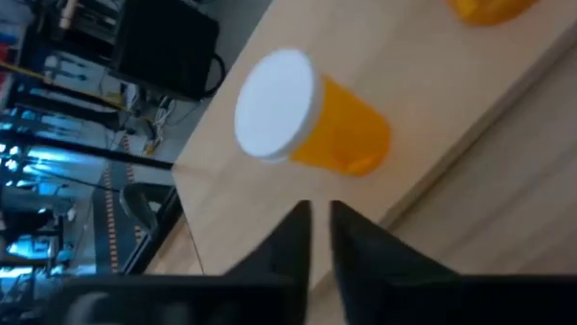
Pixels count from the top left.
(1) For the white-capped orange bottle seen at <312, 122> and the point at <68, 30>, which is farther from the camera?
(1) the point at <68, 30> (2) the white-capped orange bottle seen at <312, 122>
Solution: 1
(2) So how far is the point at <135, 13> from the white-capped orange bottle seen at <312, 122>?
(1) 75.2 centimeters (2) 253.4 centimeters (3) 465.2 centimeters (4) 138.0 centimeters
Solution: 2
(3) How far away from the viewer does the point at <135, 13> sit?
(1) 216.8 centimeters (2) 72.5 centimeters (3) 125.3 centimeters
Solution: 1
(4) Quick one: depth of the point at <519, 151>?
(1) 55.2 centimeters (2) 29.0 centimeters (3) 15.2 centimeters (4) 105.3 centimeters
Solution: 3
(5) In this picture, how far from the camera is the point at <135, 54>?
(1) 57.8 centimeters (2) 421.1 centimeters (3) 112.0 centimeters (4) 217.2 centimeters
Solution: 4
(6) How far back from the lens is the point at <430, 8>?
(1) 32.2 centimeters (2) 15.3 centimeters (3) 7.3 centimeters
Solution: 2
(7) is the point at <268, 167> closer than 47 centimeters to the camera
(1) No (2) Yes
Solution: 2
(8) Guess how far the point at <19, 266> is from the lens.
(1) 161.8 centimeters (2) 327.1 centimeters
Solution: 2
